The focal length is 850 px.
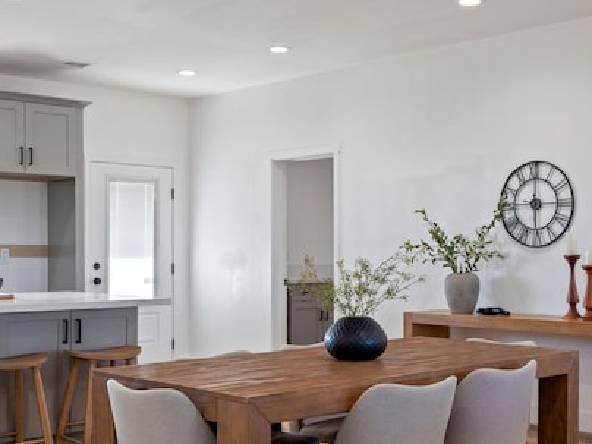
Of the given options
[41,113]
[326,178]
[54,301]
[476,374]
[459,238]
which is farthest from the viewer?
[326,178]

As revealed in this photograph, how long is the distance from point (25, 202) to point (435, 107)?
3682 millimetres

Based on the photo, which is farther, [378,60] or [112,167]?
[112,167]

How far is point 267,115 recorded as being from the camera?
7.91m

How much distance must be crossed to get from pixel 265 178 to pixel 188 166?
4.00 ft

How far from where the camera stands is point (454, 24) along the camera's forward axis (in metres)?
5.75

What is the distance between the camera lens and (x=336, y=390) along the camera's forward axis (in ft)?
9.07

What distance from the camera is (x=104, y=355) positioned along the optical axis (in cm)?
489

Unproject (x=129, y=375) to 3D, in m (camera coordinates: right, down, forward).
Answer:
(-0.58, 0.54, 2.99)

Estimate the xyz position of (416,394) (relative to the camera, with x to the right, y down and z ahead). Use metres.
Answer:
(0.40, 0.57, 2.78)

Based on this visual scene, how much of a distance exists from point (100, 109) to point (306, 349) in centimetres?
504

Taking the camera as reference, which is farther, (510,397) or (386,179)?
(386,179)

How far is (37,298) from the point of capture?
212 inches

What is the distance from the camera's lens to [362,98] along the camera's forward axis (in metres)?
7.05

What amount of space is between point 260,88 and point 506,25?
9.28ft

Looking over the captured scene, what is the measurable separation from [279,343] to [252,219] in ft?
3.91

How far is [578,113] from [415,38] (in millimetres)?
1309

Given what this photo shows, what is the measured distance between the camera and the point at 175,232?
28.4 ft

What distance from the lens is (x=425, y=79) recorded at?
6.55 metres

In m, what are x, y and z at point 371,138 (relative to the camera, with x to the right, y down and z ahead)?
(0.62, -0.68, 6.97)

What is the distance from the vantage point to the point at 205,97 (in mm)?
8589

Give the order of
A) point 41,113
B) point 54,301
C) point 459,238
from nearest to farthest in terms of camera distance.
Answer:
point 54,301, point 459,238, point 41,113

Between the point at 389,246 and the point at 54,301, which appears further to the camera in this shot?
the point at 389,246
